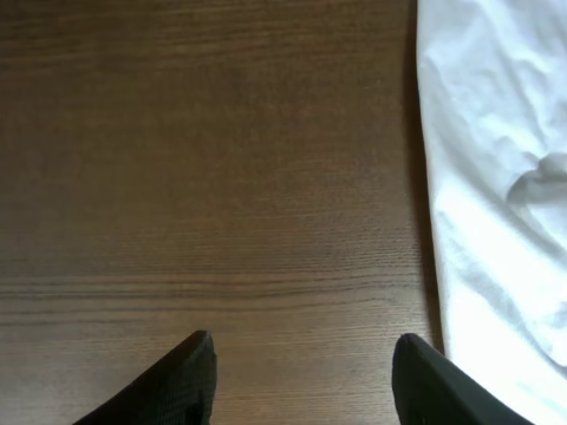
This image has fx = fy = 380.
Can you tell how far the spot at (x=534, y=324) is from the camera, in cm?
About 24.7 cm.
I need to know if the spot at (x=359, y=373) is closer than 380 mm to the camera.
Yes.
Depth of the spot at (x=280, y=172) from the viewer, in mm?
About 258 mm.
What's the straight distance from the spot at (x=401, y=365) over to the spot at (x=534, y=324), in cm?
About 21.5 cm.
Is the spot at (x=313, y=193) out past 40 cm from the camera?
No.
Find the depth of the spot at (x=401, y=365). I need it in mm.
About 89 mm.
